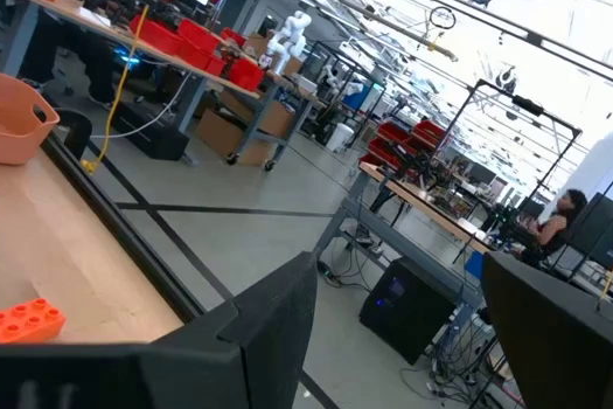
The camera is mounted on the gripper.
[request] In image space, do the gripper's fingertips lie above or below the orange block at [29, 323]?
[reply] Above
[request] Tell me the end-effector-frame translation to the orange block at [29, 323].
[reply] Left: 283 millimetres; down: 144 millimetres; forward: 154 millimetres
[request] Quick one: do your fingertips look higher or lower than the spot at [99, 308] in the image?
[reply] Higher
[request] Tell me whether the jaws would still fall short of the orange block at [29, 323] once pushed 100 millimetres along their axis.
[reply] Yep
